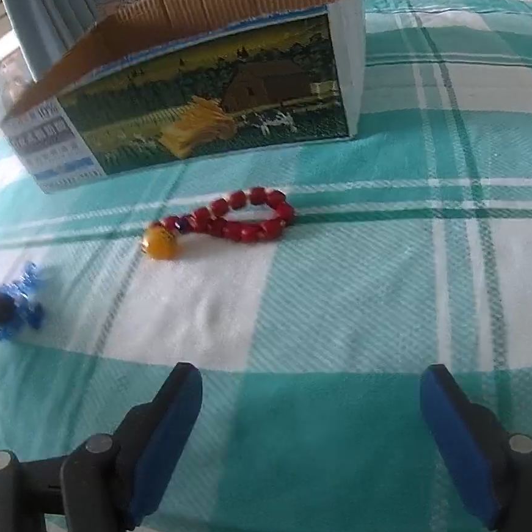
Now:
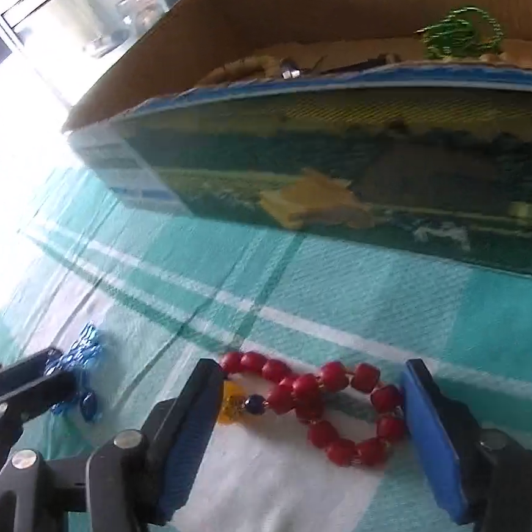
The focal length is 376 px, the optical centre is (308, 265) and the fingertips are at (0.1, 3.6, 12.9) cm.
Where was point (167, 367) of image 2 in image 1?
[101, 261]
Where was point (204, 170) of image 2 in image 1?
[123, 122]
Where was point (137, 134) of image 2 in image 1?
[76, 102]
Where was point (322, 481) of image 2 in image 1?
[232, 268]
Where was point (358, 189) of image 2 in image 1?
[225, 104]
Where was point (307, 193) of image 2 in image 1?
[193, 118]
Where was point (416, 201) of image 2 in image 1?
[258, 102]
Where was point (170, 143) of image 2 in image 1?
[100, 104]
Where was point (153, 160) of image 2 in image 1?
[83, 127]
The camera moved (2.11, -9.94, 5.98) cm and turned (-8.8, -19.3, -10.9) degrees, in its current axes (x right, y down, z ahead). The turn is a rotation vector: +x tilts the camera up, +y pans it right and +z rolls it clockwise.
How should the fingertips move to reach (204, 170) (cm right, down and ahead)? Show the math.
In image 1: (123, 122)
Lens distortion: too large to triangulate
Depth by eye ≈ 15.7 cm
Right of the camera ≈ -4.6 cm
Down from the camera ≈ -4.2 cm
Offset = (right, down, depth) − fingertips = (-4.6, -4.2, 15.7) − (0.1, 3.6, 12.9) = (-4.7, -7.8, 2.8) cm
Is that point where the fingertips would close? no
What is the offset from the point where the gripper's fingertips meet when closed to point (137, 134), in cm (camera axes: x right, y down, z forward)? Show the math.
In image 1: (76, 102)
Lens distortion: too large to triangulate
Depth by eye ≈ 15.0 cm
Right of the camera ≈ -7.8 cm
Down from the camera ≈ -6.0 cm
Offset = (right, down, depth) − fingertips = (-7.8, -6.0, 15.0) − (0.1, 3.6, 12.9) = (-7.9, -9.6, 2.1) cm
Is that point where the fingertips would close? no
